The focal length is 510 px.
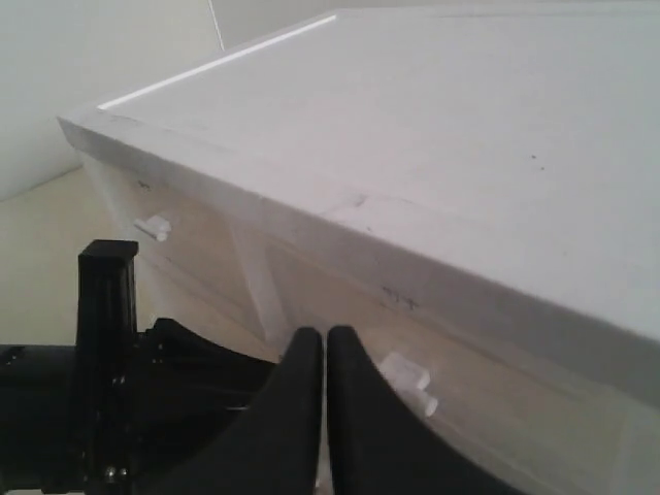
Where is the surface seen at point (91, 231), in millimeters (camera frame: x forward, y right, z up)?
(708, -328, -7)

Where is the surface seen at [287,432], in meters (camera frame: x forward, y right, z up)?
(0.074, -0.006, -0.030)

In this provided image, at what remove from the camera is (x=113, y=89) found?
0.91m

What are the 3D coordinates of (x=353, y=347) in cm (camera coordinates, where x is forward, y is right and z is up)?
(10.4, 0.5, -2.5)

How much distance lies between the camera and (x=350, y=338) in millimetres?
108

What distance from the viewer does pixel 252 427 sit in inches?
2.94

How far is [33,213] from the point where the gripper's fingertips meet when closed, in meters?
0.81

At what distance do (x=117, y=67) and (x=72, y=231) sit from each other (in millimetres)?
338

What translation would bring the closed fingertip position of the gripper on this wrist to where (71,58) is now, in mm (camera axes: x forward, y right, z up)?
(725, -423, 310)

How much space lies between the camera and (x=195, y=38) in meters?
0.98

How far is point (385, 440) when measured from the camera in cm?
7.2

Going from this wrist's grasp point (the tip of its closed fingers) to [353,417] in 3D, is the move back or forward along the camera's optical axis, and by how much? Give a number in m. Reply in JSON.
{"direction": "back", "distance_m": 0.041}

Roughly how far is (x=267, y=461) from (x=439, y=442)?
0.081ft

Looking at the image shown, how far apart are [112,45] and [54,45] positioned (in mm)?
94

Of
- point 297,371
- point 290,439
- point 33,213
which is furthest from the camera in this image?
point 33,213

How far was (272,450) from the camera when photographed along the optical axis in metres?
0.07

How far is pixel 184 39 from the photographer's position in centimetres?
96.3

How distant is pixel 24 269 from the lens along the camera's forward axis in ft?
2.11

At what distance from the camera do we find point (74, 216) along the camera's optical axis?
0.76m

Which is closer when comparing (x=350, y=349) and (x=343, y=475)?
(x=343, y=475)

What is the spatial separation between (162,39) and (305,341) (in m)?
0.96

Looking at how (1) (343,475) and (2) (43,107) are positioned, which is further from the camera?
(2) (43,107)

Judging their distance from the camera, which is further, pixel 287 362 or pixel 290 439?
pixel 287 362

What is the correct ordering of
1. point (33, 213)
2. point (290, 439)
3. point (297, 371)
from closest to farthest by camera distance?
point (290, 439) → point (297, 371) → point (33, 213)

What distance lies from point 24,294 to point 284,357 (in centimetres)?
60.3

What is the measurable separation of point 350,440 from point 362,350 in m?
0.03
